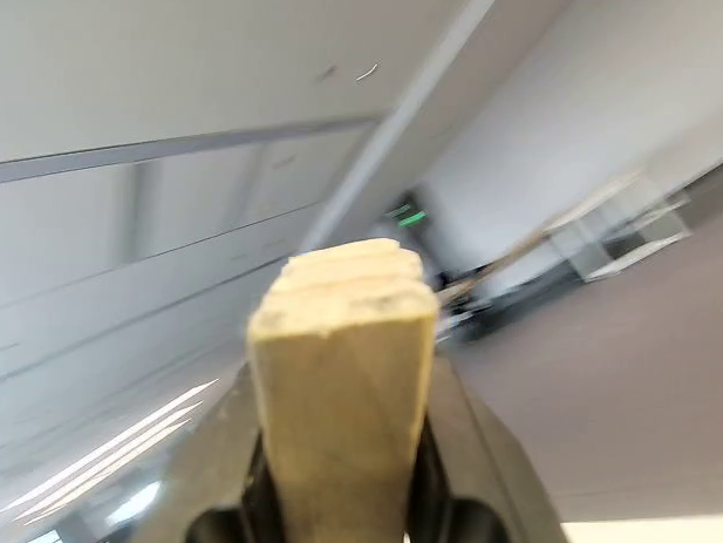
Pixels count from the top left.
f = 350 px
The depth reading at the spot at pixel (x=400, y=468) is 57 mm.
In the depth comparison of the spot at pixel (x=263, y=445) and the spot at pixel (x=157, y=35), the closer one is the spot at pixel (x=263, y=445).
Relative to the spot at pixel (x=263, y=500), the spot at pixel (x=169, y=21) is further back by 1392 mm.
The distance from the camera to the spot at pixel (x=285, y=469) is 55 mm.
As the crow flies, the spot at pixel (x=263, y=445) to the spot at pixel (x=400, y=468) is 23 mm.
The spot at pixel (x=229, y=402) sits 64 mm from the camera.
